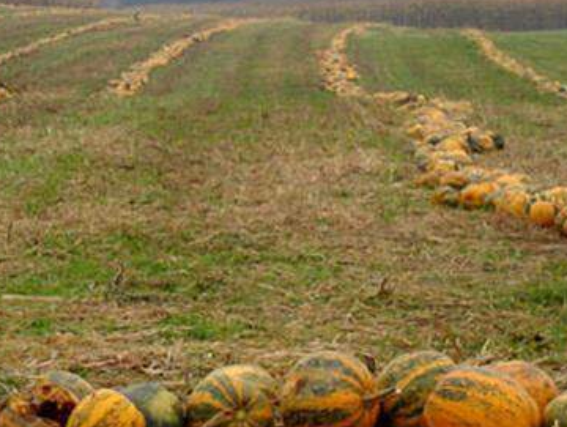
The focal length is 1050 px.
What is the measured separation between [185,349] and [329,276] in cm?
219

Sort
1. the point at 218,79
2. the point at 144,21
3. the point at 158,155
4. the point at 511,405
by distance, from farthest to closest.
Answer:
the point at 144,21
the point at 218,79
the point at 158,155
the point at 511,405

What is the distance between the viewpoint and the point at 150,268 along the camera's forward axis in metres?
8.48

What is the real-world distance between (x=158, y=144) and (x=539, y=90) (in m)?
11.2

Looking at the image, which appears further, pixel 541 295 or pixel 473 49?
pixel 473 49

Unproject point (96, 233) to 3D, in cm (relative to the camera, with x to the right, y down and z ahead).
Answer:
(-169, 18, 945)

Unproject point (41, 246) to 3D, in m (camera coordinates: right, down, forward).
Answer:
(-2.10, 0.28, 9.03)

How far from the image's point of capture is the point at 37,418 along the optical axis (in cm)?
456

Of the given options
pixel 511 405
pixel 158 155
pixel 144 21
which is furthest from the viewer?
pixel 144 21

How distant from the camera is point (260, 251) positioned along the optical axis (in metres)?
9.04

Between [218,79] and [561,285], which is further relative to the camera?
[218,79]

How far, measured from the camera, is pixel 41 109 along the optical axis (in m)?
18.9

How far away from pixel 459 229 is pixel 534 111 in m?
10.4

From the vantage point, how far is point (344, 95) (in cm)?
2161

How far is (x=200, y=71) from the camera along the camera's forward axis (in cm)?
2649

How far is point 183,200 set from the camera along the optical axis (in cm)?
1119

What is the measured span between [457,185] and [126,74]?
15015mm

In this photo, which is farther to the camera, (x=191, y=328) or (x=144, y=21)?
(x=144, y=21)

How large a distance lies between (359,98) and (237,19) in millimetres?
29522

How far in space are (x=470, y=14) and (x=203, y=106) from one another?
42202 millimetres

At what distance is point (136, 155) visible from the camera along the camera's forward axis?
45.0 ft

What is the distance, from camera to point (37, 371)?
5874 millimetres

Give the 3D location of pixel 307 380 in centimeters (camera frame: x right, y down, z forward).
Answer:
(11, 76, 478)
